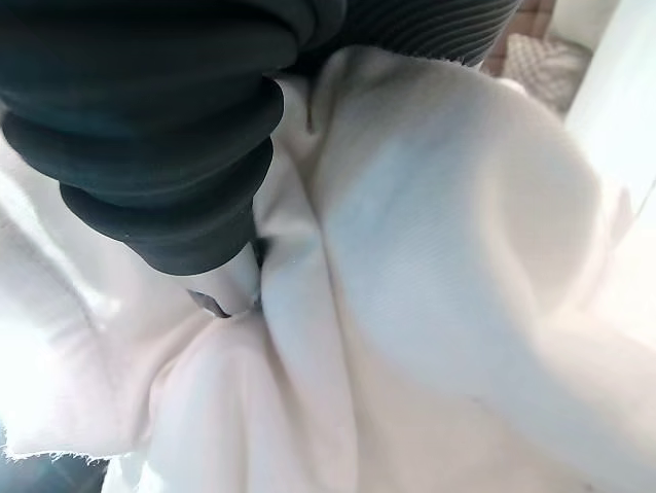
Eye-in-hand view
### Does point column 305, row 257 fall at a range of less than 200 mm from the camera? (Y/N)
Y

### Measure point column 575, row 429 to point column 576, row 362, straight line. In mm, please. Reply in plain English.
My estimate is 17 mm.

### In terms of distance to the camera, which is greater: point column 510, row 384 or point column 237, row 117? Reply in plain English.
The more distant is point column 510, row 384.

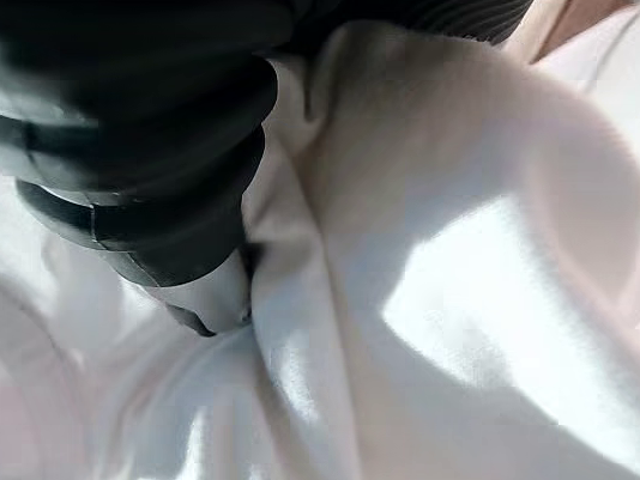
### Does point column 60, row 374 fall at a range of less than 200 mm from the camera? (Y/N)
Y

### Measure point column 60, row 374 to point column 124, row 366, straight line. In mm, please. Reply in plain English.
My estimate is 21 mm.

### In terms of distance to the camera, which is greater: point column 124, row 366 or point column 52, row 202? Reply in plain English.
The more distant is point column 124, row 366.

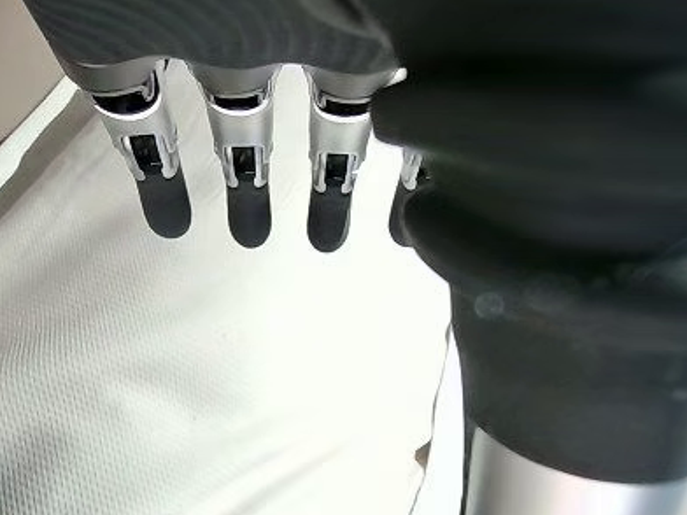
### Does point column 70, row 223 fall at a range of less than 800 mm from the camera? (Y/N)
Y

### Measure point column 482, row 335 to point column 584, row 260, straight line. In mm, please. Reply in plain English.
My estimate is 14 mm.

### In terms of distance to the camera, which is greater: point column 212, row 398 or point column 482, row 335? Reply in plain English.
The more distant is point column 212, row 398.

